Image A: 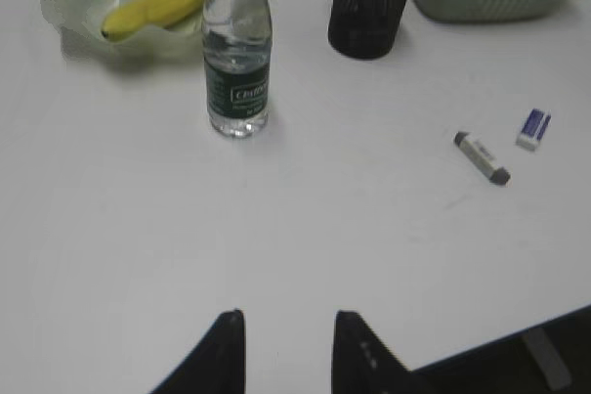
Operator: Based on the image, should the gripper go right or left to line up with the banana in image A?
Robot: Left
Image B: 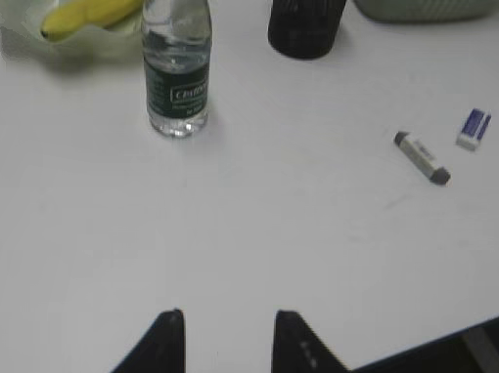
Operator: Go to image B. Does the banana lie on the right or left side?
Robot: Left
